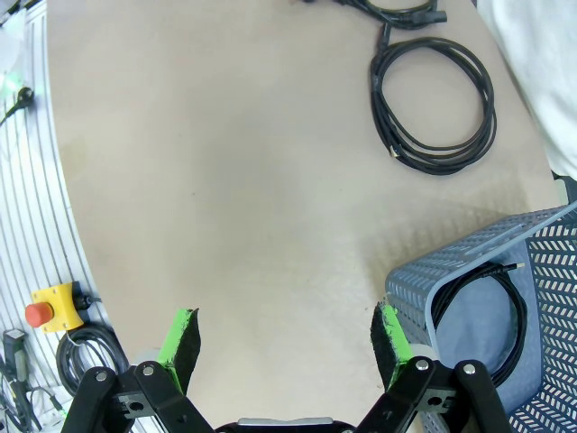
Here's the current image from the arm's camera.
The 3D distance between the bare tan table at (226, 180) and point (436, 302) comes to 260 millimetres.
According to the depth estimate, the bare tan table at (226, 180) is 333 millimetres from the camera.
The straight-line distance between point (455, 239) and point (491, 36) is 297 millimetres.
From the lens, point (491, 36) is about 341 millimetres away.
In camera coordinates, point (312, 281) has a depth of 334 millimetres.
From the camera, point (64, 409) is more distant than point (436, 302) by 91 millimetres.
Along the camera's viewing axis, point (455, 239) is 339 millimetres out.
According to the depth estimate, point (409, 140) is 333 millimetres from the camera.
